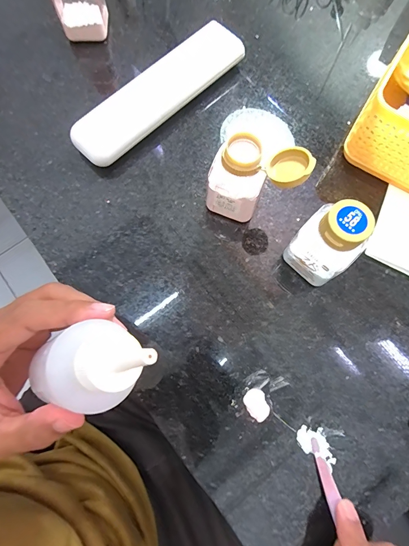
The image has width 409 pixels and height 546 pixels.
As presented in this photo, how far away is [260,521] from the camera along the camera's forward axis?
0.214 meters

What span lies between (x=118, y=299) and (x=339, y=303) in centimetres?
17.7

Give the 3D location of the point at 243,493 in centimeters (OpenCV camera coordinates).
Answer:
(2.7, 15.1, 21.8)

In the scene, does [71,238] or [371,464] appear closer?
[371,464]

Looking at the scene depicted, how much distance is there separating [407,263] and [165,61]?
0.275 m

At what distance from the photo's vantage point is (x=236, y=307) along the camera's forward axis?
0.253 meters

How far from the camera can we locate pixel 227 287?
0.258 metres

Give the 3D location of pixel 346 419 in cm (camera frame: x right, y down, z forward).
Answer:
(10.3, 10.6, 23.2)

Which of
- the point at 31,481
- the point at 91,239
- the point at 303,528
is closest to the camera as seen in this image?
the point at 303,528

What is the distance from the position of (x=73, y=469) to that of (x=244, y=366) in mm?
271

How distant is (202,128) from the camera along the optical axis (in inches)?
11.76

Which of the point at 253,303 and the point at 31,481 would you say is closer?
the point at 253,303

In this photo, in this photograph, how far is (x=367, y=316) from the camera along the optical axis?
9.93 inches

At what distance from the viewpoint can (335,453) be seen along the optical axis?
22.5cm

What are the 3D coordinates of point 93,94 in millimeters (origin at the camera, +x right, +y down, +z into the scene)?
(-107, -173, 307)

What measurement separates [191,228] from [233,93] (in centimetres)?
14.7

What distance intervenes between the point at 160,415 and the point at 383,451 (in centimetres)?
16.1

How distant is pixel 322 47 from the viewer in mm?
327

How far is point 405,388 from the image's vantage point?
9.35 inches

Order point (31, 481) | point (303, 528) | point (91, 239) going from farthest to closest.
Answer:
point (31, 481) > point (91, 239) > point (303, 528)

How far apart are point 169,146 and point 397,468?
31.3 cm

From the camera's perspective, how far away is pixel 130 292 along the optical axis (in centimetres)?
25.5

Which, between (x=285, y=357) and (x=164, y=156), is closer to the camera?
(x=285, y=357)
